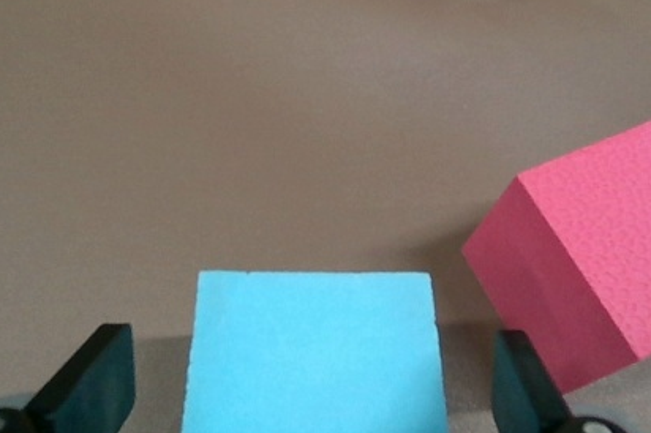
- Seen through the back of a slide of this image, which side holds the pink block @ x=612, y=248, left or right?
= left
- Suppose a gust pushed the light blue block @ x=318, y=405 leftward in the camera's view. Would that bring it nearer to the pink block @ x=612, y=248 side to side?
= no
